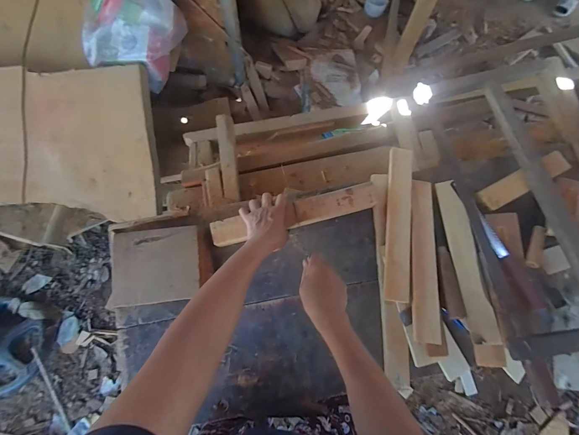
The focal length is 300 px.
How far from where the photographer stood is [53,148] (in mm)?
1082

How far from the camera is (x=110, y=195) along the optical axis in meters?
1.091

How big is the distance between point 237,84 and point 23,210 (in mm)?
1126

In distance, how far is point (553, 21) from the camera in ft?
5.907

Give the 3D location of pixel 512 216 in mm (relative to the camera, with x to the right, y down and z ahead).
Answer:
(446, -2, 591)

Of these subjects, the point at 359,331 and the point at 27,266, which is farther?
the point at 27,266

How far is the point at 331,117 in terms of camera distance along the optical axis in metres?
0.841

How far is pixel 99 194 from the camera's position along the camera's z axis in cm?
109.4

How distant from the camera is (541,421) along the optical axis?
1.188m

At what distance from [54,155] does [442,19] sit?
2.101 m

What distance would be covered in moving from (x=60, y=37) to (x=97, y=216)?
0.687 metres

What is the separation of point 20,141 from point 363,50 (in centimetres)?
162.3

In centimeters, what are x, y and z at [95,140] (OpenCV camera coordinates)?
(-73.0, -29.0, 111.0)

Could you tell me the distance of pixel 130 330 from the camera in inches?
24.22

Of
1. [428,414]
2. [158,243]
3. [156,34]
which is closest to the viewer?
[158,243]

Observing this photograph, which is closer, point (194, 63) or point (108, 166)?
point (108, 166)

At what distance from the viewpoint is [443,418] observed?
3.966 ft

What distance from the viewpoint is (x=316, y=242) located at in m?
0.632

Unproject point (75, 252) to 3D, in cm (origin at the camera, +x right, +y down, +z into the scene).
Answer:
(-102.8, 16.8, 141.8)

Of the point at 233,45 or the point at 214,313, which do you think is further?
the point at 233,45

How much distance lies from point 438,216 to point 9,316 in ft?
5.848

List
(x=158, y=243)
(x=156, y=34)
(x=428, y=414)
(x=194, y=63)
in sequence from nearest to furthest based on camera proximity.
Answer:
(x=158, y=243)
(x=156, y=34)
(x=428, y=414)
(x=194, y=63)

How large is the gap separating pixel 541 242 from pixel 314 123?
0.594m
